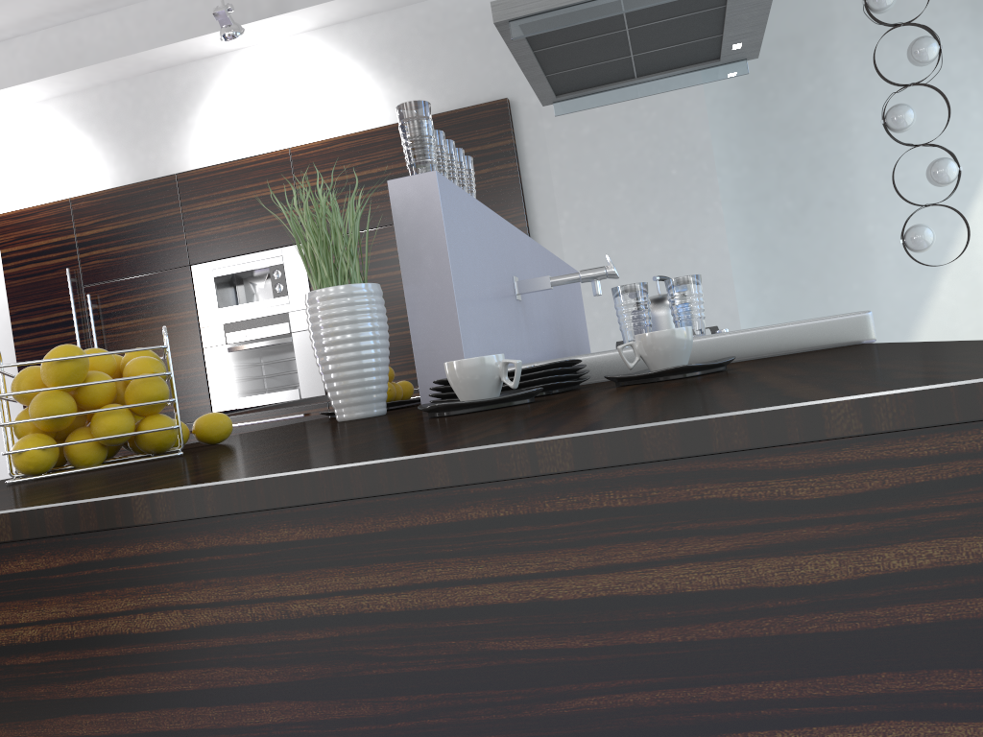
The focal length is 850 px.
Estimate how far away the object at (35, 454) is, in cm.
103.3
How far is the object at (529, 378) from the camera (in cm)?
134.9
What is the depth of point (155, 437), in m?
1.074
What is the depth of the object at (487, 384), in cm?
108.8
